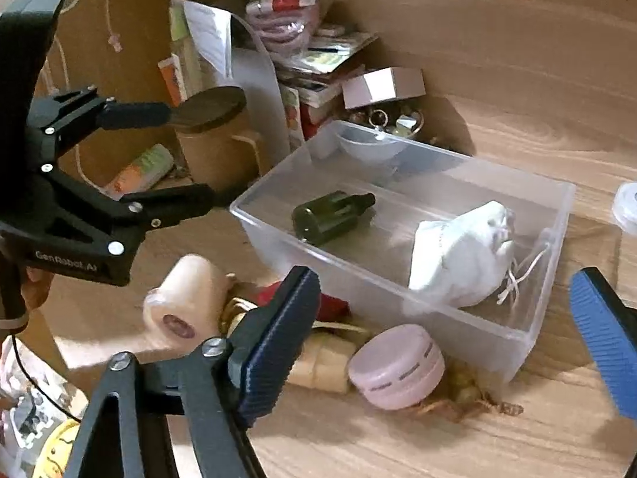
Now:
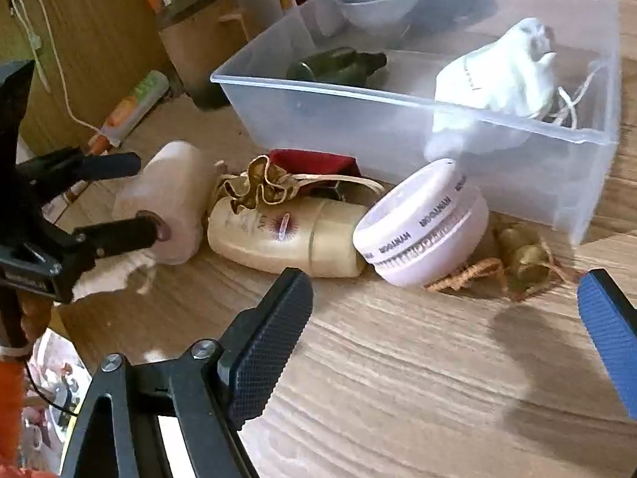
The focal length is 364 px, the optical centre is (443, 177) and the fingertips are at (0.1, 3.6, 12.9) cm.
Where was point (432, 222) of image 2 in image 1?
[407, 377]
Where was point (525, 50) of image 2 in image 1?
[487, 243]
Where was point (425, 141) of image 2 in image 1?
[403, 302]
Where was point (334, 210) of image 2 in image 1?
[331, 345]
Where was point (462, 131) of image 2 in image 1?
[431, 302]
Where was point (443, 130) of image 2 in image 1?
[417, 299]
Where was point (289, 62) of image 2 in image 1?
[294, 203]
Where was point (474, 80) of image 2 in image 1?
[445, 260]
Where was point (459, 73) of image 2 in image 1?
[434, 247]
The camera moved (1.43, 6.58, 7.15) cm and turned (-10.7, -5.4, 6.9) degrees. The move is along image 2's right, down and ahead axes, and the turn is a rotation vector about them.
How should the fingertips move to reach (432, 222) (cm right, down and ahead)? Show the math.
Match in image 1: (407, 377)
Lens distortion: too large to triangulate
Depth: about 14.4 cm
Right of the camera = (x - centre x) * depth / focal length = (432 - 443) * 14.4 / 364 = -0.4 cm
Down from the camera = (y - centre y) * depth / focal length = (222 - 177) * 14.4 / 364 = 1.8 cm
Offset = (right, down, depth) - fingertips = (-0.4, 1.8, 14.4) - (0.1, 3.6, 12.9) = (-0.5, -1.8, 1.5) cm
Between the fingers? no
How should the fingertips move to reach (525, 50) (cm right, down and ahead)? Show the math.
Match in image 1: (487, 243)
Lens distortion: too large to triangulate
Depth: about 19.8 cm
Right of the camera: about 4.8 cm
Down from the camera: about -7.4 cm
Offset = (right, down, depth) - fingertips = (4.8, -7.4, 19.8) - (0.1, 3.6, 12.9) = (4.7, -11.0, 6.9) cm
Between the fingers? no
